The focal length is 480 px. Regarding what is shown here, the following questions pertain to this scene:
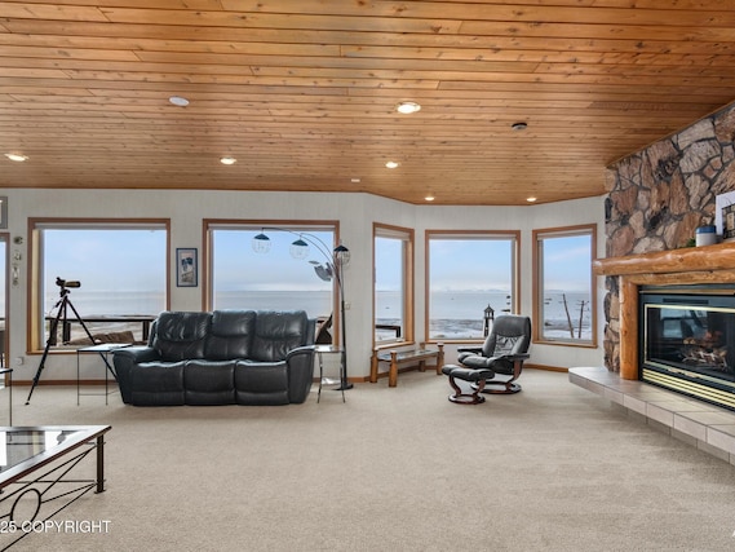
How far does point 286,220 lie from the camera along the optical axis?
6.55 metres

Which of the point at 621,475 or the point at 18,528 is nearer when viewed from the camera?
the point at 18,528

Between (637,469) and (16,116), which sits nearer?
(637,469)

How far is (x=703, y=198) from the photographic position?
376 cm

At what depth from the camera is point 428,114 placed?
3.66 m

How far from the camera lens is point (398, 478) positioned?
122 inches

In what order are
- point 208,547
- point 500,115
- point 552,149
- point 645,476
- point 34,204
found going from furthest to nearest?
point 34,204 → point 552,149 → point 500,115 → point 645,476 → point 208,547

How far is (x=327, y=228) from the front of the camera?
6.61m

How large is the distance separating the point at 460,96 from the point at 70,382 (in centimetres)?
592

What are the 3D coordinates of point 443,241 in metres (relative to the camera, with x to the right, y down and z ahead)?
(1.21, -0.55, 7.58)

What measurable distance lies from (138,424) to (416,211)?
4740 millimetres

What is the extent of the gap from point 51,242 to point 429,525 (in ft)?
20.8

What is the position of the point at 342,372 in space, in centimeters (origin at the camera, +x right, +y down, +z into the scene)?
(-29, 115, 573)

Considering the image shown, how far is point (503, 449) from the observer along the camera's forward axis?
12.0 feet

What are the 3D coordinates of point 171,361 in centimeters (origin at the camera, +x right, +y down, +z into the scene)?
(-222, 97, 553)

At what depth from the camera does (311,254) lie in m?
6.79

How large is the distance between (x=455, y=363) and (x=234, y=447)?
14.0 feet

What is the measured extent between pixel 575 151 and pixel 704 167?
1162 mm

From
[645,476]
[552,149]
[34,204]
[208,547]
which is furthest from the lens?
[34,204]

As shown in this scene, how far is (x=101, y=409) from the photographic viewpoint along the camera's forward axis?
5.03 meters

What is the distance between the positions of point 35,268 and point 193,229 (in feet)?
6.86

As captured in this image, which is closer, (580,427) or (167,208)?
(580,427)

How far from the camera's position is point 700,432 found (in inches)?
123
